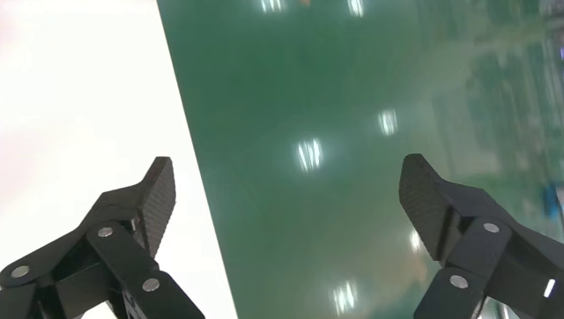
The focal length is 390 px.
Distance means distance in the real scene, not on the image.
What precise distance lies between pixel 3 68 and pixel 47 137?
58mm

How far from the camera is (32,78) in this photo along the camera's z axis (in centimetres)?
28.3

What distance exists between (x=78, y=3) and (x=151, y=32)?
0.213ft

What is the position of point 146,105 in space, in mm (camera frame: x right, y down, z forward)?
(-125, -50, 348)

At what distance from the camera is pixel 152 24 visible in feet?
1.17

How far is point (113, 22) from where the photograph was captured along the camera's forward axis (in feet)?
1.08

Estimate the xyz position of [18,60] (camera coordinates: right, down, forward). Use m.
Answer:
(-0.198, -0.075, 0.278)

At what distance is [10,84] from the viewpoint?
0.27 meters

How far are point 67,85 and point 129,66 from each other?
0.188 feet

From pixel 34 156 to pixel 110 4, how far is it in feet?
0.48

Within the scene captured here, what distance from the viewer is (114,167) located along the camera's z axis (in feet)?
1.06

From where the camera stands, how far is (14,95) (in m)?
0.28

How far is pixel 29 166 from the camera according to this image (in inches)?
10.95

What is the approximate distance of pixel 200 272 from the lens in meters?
0.38

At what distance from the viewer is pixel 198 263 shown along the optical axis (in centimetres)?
37.5

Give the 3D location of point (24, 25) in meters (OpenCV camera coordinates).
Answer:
(-0.198, -0.103, 0.282)

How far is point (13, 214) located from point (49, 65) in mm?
117
